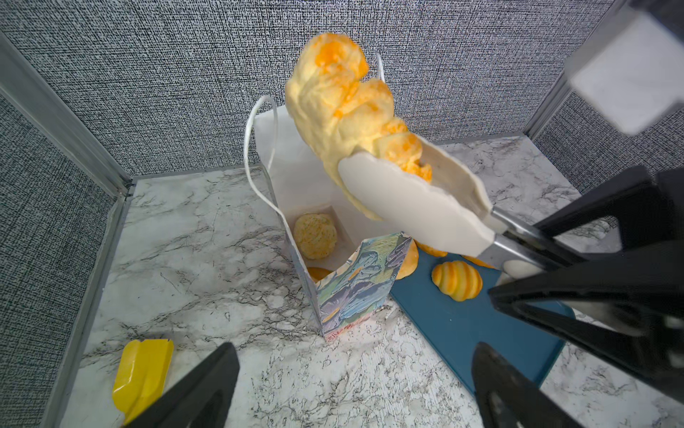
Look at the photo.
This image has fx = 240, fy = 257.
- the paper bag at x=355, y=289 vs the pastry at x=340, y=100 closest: pastry
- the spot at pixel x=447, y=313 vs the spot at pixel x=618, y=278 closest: spot at pixel x=618, y=278
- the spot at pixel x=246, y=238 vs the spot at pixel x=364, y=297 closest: spot at pixel x=364, y=297
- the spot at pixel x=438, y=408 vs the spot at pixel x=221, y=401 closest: spot at pixel x=221, y=401
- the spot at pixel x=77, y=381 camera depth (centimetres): 34.9
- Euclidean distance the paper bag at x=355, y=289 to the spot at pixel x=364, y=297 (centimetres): 5.0
